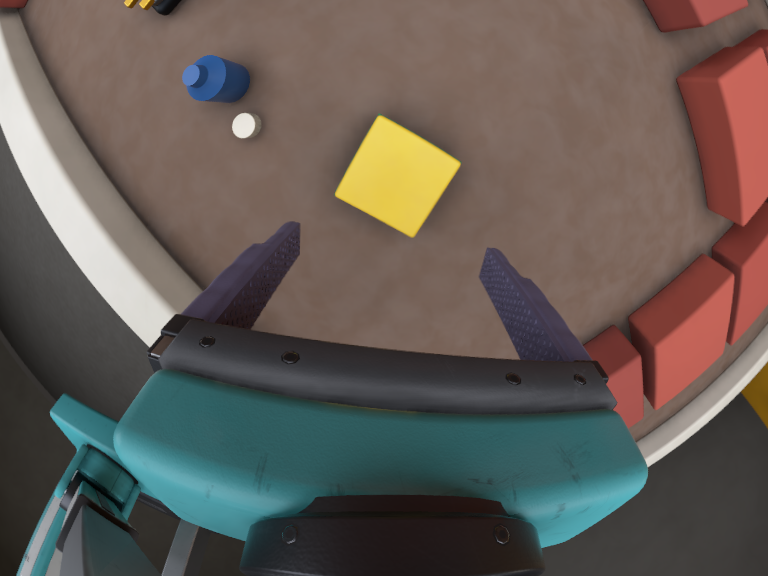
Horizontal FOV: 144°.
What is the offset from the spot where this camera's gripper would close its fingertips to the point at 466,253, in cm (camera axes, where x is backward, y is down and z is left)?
(-19.4, -2.0, -10.5)

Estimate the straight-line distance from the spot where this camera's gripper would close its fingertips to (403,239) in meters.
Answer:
0.191

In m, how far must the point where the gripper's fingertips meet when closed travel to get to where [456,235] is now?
0.207

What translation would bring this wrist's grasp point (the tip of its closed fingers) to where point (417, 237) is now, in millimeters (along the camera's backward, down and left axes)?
(-185, -39, -37)

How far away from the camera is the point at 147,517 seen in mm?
2867

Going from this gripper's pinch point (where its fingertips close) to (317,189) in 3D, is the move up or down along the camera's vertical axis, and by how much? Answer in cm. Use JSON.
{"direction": "up", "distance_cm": 9.7}

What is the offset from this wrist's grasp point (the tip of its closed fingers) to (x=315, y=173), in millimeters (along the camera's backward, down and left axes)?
(-146, -115, 91)

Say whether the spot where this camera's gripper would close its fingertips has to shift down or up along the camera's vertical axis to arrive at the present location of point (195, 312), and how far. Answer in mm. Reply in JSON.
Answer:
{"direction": "down", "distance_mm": 35}

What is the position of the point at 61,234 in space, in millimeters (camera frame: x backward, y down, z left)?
(-292, -88, 529)

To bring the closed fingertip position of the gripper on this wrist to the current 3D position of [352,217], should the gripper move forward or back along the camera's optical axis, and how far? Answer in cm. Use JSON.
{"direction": "forward", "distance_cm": 17.4}

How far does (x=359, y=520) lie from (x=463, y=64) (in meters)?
0.397

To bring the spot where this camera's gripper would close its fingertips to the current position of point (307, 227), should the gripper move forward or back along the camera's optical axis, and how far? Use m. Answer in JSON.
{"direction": "forward", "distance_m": 0.181}

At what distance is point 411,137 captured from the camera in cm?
27.5

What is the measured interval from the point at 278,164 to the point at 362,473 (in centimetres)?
37.7

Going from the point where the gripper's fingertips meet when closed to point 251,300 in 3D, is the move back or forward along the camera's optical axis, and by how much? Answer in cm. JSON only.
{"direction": "back", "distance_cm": 7.8}

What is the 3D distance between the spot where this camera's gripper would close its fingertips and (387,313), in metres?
0.251

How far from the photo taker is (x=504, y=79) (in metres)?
0.287

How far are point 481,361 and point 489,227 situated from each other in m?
0.337

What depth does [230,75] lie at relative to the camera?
0.243m

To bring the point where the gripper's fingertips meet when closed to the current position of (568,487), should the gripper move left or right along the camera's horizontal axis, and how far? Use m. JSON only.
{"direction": "right", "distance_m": 0.032}
